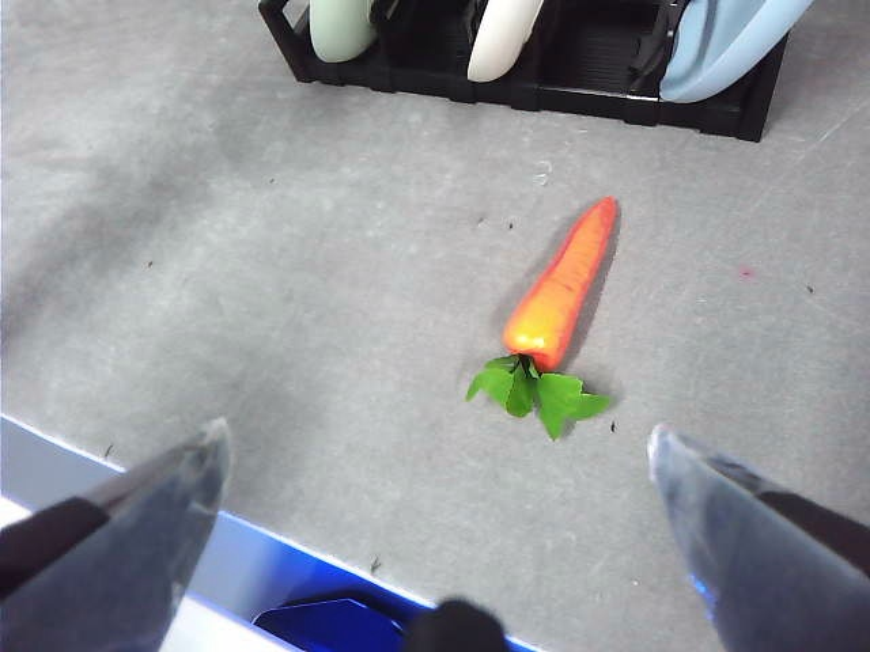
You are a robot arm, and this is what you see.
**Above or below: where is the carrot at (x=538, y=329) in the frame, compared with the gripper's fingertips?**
above

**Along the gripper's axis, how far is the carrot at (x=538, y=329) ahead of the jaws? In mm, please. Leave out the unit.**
224

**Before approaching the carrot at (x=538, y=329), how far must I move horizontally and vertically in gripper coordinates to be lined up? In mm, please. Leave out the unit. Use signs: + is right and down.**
(56, 63)

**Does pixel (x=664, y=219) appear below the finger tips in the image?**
no

